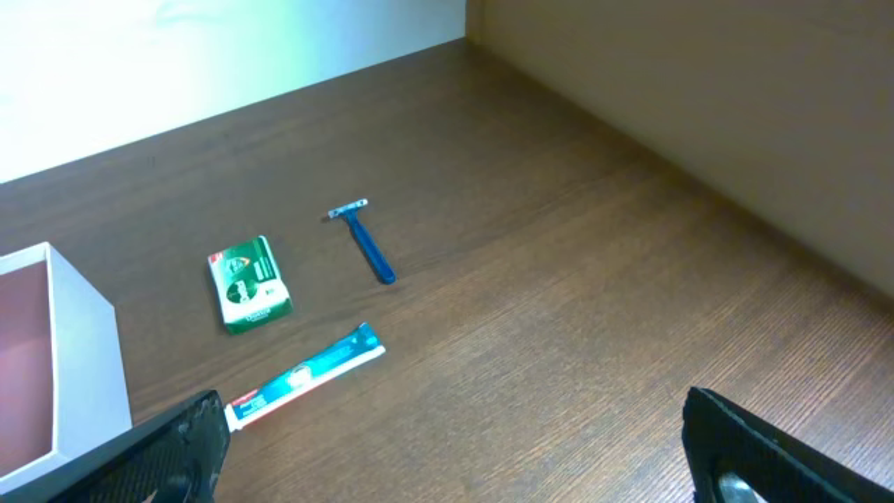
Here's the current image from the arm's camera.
I'd like to know the width of the green packet seen at (253, 294). (in millimetres) No need to be exact. Digits only. -> 56
Distance of the blue razor seen at (345, 211) from the lens? (in millimetres) No need to be exact. Digits only. -> 500
Report the depth value at the toothpaste tube seen at (358, 348). (in millimetres) No need to be exact. Digits only. -> 384
